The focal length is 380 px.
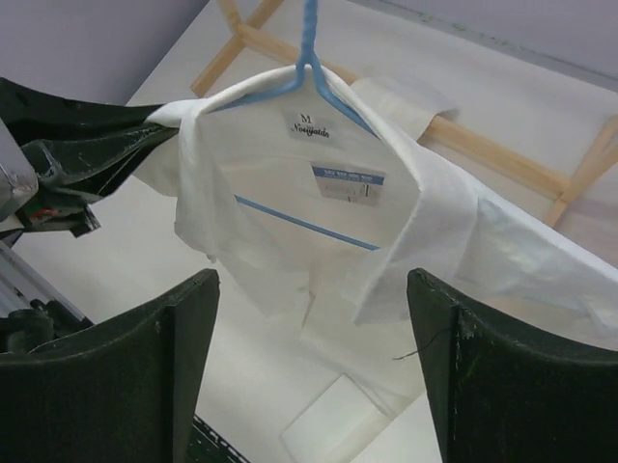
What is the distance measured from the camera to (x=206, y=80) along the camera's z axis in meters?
0.672

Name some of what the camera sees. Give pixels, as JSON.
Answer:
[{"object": "neck label", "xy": [348, 178]}, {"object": "light-blue wire hanger", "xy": [307, 48]}]

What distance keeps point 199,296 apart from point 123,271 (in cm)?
55.3

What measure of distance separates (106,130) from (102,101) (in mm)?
596

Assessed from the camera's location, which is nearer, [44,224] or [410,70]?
[44,224]

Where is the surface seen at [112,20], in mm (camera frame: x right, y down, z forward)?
(-355, -378, 654)

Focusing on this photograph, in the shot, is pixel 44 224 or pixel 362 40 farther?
pixel 362 40

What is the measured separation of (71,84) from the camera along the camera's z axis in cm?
65.0

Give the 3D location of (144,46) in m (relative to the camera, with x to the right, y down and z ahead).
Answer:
(-0.332, -0.368, 0.727)

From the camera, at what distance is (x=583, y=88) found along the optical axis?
547mm

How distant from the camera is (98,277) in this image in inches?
24.02

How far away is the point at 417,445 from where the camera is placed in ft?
1.491

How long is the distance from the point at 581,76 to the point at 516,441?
0.665 meters

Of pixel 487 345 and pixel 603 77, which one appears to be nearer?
pixel 487 345

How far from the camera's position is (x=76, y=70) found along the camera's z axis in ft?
2.118

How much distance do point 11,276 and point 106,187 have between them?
0.556 metres

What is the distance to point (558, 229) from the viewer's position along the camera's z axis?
494 mm

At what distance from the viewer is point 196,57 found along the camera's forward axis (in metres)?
0.713
